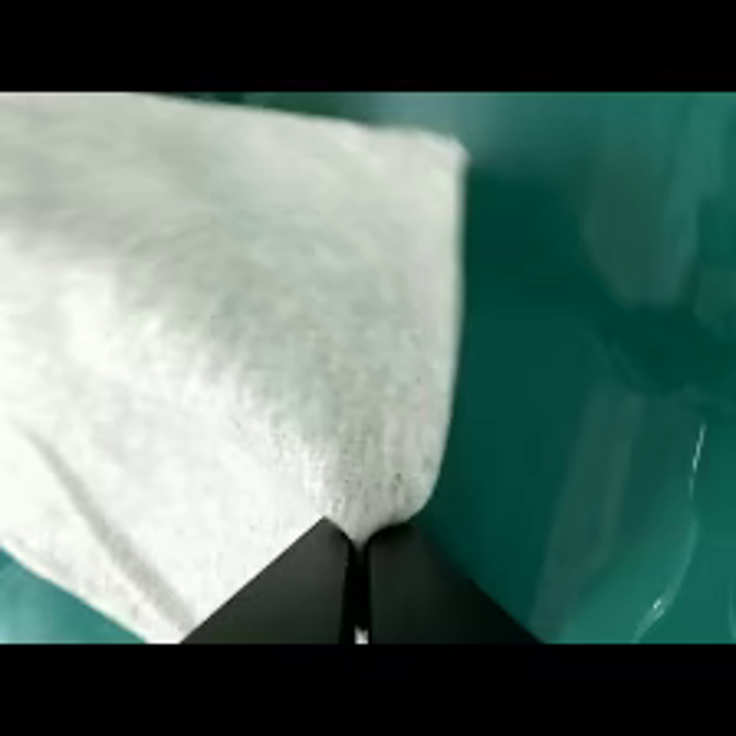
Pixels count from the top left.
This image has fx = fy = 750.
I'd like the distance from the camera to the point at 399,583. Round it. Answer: Estimated at 12 cm.
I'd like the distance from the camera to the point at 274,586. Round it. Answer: Estimated at 12 cm.
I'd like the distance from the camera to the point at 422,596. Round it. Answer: Estimated at 12 cm.
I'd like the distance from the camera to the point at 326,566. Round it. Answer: Estimated at 13 cm.
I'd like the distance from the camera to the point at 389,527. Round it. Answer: Estimated at 15 cm.
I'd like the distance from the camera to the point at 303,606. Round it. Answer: Estimated at 11 cm.
